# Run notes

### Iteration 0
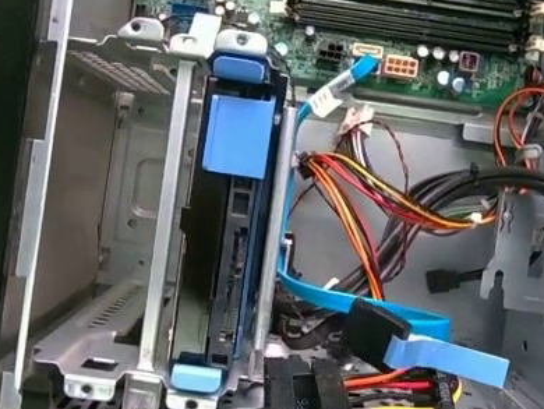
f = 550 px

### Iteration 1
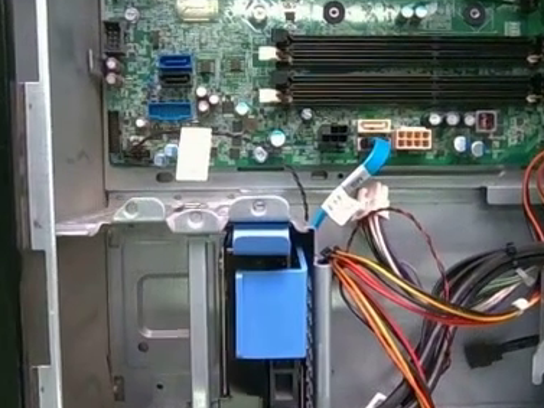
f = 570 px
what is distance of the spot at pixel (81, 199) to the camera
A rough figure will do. approximately 27cm
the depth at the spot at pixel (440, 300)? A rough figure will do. approximately 25cm
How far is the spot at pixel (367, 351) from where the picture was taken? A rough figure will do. approximately 33cm
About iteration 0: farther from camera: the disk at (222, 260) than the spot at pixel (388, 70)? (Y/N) N
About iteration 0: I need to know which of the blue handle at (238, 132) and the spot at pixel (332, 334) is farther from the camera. the spot at pixel (332, 334)
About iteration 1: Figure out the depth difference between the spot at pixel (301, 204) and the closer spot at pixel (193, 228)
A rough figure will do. approximately 15cm
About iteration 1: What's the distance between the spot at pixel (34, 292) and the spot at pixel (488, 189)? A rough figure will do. approximately 25cm
